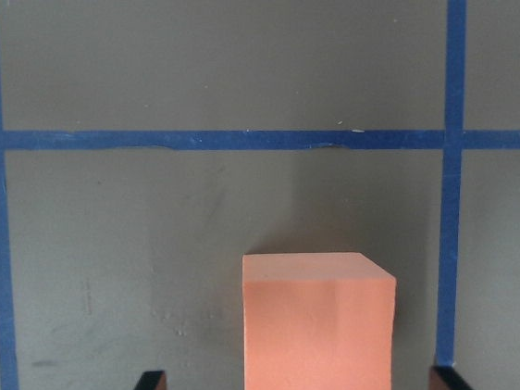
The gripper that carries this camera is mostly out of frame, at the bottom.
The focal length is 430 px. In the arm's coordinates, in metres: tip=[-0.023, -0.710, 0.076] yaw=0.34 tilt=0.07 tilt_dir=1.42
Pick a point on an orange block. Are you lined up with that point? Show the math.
Orange block: pixel (319, 309)
Spot straight below the gripper: (291, 366)
Gap right in the image ≈ 0.011 m
Gap up in the image ≈ 0.023 m
Image right, in the arm's axes = (cos(yaw), sin(yaw)) = (cos(0.34), sin(0.34)) = (0.943, 0.333)
Image up, in the arm's axes = (-sin(yaw), cos(yaw)) = (-0.333, 0.943)
Move = gap right * image right + gap up * image up = 0.011 * (0.943, 0.333) + 0.023 * (-0.333, 0.943) = (0.003, 0.025) m
New position = tip + move = (-0.023, -0.710) + (0.003, 0.025) = (-0.020, -0.685) m
Length of the move = sqrt(0.003^2 + 0.025^2) = 0.025 m
Lined up (within 0.02 m)? 0.025 >= 0.02, so no
